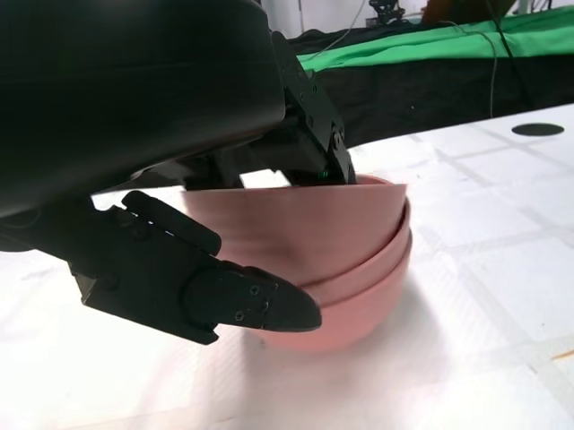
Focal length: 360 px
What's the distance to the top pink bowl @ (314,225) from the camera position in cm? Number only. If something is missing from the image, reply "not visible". 14
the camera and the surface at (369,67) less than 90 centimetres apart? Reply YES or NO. YES
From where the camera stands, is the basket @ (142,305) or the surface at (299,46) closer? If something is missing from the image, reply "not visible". not visible
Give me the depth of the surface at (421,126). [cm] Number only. 73
